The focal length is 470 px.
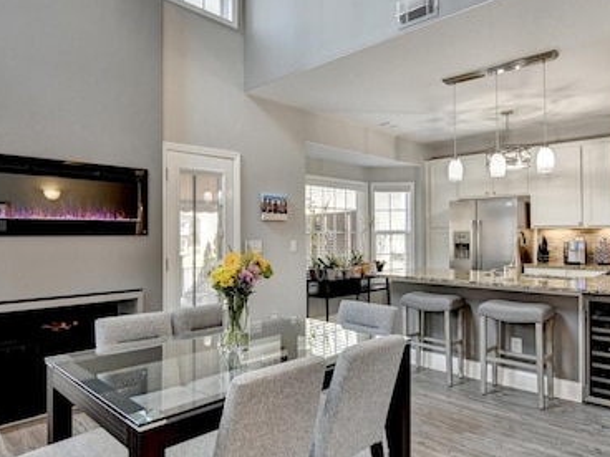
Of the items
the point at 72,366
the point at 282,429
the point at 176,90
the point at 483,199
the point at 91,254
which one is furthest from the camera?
the point at 483,199

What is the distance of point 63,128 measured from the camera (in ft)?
10.9

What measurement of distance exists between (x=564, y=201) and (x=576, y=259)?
2.71 feet

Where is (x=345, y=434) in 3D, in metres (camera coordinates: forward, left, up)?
(1.93, -0.16, -0.85)

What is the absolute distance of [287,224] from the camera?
16.7ft

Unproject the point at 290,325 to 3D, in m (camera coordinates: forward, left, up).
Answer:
(3.00, 0.10, -0.62)

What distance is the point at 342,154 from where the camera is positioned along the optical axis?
6.33 meters

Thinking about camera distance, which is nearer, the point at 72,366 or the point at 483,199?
the point at 72,366

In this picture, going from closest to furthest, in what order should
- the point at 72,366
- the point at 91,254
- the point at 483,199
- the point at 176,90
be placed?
the point at 72,366
the point at 91,254
the point at 176,90
the point at 483,199

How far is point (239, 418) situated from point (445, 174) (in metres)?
6.28

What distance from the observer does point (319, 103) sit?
5082 mm

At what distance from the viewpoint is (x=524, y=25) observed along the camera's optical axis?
10.7 feet

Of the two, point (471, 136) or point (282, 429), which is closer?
point (282, 429)

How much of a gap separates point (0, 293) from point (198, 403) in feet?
6.90

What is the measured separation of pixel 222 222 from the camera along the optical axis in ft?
14.7

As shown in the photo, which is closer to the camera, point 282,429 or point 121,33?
point 282,429

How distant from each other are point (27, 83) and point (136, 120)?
817 mm

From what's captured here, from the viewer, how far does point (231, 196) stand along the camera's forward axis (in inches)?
179

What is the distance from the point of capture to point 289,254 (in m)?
5.09

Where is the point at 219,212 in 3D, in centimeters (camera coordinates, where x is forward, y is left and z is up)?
(447, 83, 15)

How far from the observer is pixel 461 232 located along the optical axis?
22.3 feet

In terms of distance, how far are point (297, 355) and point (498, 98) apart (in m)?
3.89

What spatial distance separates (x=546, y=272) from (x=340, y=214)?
2.89 m
